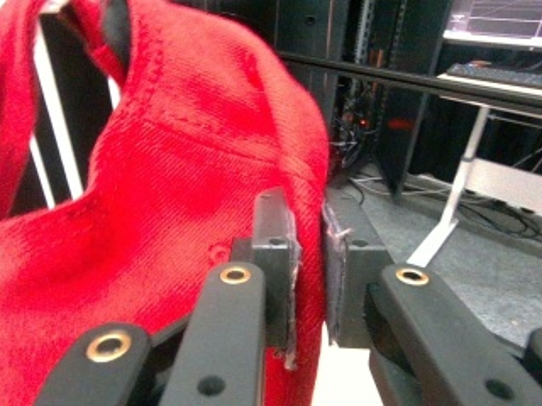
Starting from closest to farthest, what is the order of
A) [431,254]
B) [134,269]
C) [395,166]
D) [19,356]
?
1. [19,356]
2. [134,269]
3. [431,254]
4. [395,166]

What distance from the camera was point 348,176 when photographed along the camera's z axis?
2.14m

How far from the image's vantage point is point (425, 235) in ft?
5.68

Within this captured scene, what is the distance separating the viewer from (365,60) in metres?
2.00

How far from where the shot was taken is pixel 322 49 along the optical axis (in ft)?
4.91

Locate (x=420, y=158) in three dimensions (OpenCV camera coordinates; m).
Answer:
(0.866, -0.259, 2.136)

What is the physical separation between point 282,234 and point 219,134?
0.07 meters

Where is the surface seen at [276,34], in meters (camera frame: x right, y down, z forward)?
(0.025, -0.718, 1.563)

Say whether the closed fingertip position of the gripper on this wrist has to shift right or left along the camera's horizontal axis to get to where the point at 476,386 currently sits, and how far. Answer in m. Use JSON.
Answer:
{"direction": "right", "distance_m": 0.020}

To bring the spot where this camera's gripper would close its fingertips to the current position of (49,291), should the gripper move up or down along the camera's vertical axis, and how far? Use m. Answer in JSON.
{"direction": "down", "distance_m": 0.022}

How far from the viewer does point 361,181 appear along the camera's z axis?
2.17 m

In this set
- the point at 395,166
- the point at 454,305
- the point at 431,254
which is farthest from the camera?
the point at 395,166

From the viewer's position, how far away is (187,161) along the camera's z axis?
13.6cm

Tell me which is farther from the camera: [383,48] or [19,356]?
[383,48]

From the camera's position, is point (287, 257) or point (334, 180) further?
point (334, 180)

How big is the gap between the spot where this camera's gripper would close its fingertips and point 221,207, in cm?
4.0

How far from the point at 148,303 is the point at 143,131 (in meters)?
0.06

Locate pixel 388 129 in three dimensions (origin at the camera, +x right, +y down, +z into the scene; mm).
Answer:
(625, -392, 1965)

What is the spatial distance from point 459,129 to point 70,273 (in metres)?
2.15

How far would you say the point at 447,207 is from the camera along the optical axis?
1669 millimetres

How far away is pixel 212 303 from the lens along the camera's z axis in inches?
2.54

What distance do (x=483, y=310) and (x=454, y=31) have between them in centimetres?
104.0

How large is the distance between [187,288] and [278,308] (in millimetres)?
56

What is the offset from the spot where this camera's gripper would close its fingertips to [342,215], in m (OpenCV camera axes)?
(0.011, -0.003, -0.018)

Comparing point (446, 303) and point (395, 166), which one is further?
point (395, 166)

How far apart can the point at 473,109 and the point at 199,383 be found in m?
2.15

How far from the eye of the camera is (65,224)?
116 millimetres
